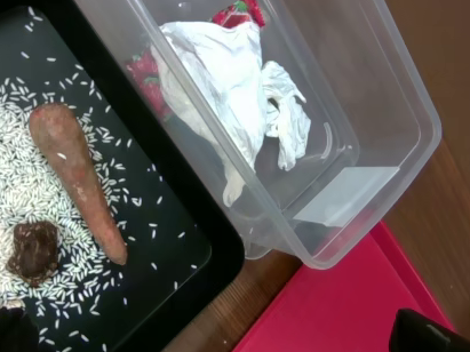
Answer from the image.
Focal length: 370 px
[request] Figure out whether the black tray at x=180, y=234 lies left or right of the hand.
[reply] left
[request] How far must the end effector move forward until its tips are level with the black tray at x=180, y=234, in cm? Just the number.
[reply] 19.9
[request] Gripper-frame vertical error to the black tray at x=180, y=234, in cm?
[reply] 9.6 down
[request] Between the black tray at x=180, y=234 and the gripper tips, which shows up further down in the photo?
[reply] the gripper tips
